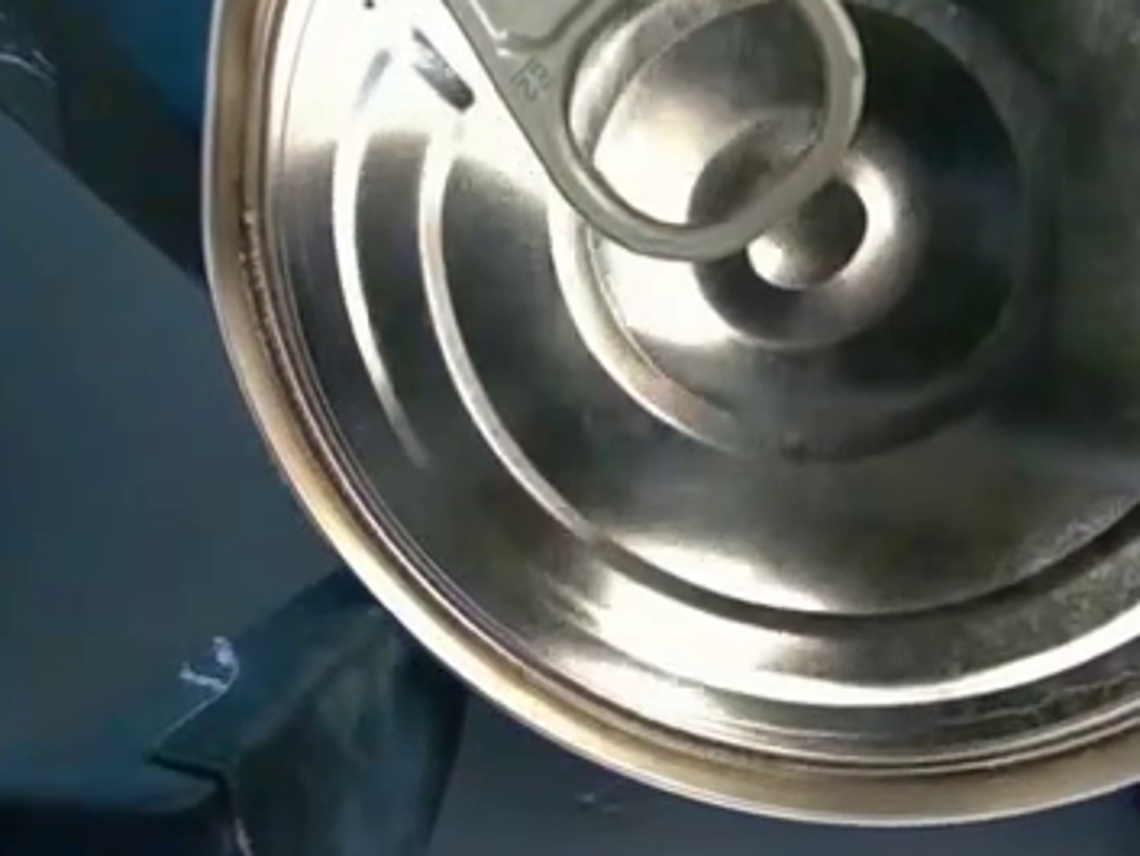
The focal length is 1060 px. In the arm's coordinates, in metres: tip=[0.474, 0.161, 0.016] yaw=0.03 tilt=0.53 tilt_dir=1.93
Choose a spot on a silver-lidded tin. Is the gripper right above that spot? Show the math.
Silver-lidded tin: pixel (892, 515)
Spot straight below the gripper: (798, 564)
Offset right in the picture ~ 0.009 m
Offset up in the picture ~ 0.005 m
Picture right, in the arm's axes = (cos(yaw), sin(yaw)) = (cos(0.03), sin(0.03)) = (1.000, 0.030)
Picture up, in the arm's axes = (-sin(yaw), cos(yaw)) = (-0.030, 1.000)
Move = offset right * picture right + offset up * picture up = 0.009 * (1.000, 0.030) + 0.005 * (-0.030, 1.000) = (0.009, 0.005) m
Goal = tip + move = (0.474, 0.161) + (0.009, 0.005) = (0.483, 0.166) m
Length of the move = sqrt(0.009**2 + 0.005**2) = 0.010 m
Lined up (within 0.02 m)? 0.010 < 0.02, so yes
